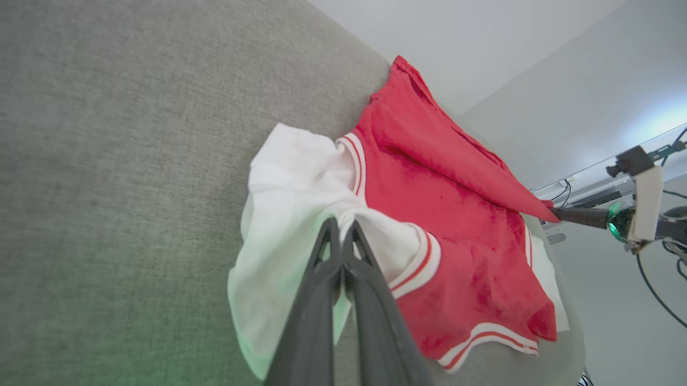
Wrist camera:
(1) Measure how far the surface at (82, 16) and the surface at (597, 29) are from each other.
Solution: 92.7 centimeters
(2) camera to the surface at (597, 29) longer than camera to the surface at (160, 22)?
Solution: yes
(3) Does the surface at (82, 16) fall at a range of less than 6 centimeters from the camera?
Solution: no
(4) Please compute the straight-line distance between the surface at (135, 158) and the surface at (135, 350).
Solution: 7.3 centimeters
